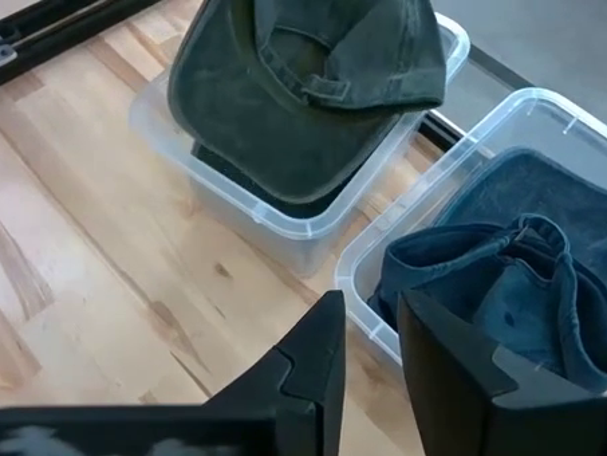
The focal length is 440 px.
Operator: Tell me the sideways distance I'd have to cover to line up with the blue hat at (542, 282).
Robot: right by 0.136 metres
Operator: find the forward offset of the blue hat at (542, 282) from the fingertips along the approach axis
Robot: approx. 0.189 metres
